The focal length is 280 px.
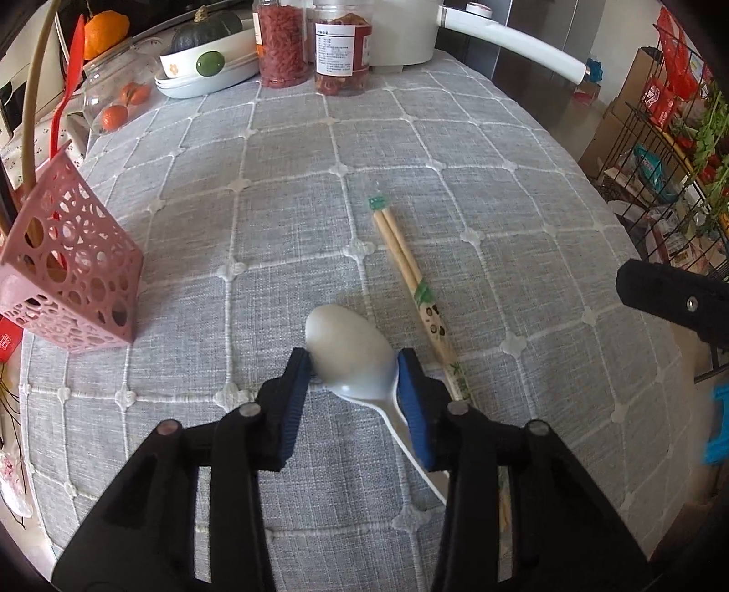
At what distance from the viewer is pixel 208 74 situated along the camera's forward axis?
196 mm

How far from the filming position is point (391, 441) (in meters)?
0.109

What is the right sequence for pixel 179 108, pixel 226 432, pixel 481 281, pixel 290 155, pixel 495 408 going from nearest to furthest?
pixel 226 432 → pixel 495 408 → pixel 481 281 → pixel 290 155 → pixel 179 108

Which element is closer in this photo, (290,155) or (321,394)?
(321,394)

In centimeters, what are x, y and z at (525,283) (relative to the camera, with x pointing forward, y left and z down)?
(14.7, -10.5, -0.2)

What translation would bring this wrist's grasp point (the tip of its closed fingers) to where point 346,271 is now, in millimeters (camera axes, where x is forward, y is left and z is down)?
(18, 3, -43)

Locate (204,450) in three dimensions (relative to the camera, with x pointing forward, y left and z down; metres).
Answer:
(0.064, 0.044, 0.049)

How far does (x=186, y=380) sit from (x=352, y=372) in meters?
0.085

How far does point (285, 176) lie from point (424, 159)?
0.343 feet

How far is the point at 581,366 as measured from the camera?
12.0 centimetres

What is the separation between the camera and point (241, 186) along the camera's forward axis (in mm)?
178

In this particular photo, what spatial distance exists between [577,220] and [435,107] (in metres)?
0.177

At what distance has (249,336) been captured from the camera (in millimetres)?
131

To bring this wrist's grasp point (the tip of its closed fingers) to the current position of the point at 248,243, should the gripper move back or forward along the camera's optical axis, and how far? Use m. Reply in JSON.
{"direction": "forward", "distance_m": 0.026}

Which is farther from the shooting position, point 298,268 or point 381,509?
point 298,268

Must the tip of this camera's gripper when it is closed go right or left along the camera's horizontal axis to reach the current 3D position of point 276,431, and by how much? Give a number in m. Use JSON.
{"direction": "left", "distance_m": 0.021}

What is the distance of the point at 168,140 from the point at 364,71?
212mm

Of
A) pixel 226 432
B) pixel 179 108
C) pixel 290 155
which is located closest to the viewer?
pixel 226 432

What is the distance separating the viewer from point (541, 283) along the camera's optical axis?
14.6cm

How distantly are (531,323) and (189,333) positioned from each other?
189 mm

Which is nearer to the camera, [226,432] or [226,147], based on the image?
[226,432]

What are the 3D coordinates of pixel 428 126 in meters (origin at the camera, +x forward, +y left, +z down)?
(0.218, -0.070, -0.145)

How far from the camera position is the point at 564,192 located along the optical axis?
0.616ft

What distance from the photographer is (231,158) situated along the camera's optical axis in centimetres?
19.3

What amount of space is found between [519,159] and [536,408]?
211 mm

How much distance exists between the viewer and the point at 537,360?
124 mm

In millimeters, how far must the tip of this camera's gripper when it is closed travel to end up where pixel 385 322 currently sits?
24
